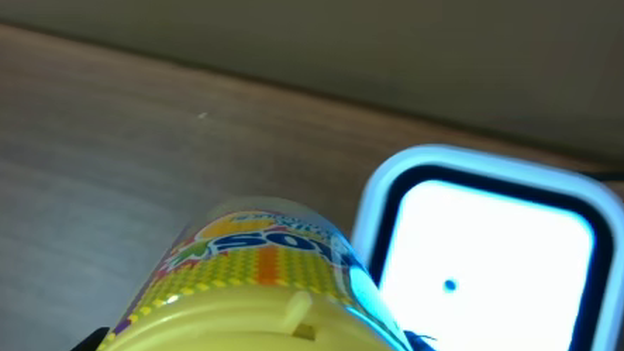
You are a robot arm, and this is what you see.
Where along the depth axis is the point at (x=531, y=324), counting from the camera? Roughly is fine.
Answer: Around 162 mm.
Is the point at (x=234, y=303) nearer to the point the photo was taken from than the point at (x=185, y=123)? (Y/N)
Answer: Y.
If I'm looking through this camera, how far away is the point at (x=190, y=40)? Roughly is fine.
Answer: Around 301 mm.
Check whether the point at (x=102, y=207) lies at a greater depth than the point at (x=371, y=312). (Y/N)
Answer: Y.
